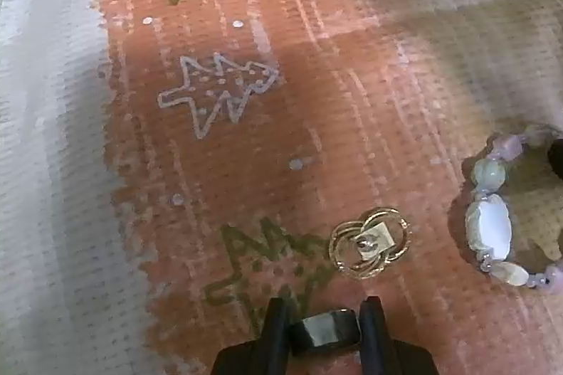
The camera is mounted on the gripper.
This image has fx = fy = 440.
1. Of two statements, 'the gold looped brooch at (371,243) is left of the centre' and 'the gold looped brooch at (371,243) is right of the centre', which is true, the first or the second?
the second
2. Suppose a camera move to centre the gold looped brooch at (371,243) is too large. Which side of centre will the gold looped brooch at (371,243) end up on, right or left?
left
